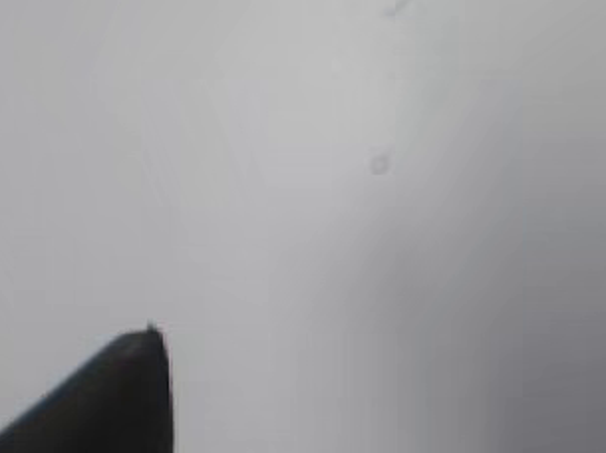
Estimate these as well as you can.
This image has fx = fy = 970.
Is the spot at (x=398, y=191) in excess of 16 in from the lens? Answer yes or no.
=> No
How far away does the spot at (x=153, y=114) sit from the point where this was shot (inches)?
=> 12.3
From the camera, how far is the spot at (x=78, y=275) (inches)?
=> 12.6
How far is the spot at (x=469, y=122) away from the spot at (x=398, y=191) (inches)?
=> 1.2
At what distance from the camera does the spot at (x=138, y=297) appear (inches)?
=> 12.4
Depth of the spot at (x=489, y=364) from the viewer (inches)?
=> 11.8
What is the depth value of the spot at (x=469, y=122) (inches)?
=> 11.6
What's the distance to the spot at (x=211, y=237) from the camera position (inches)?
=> 12.3
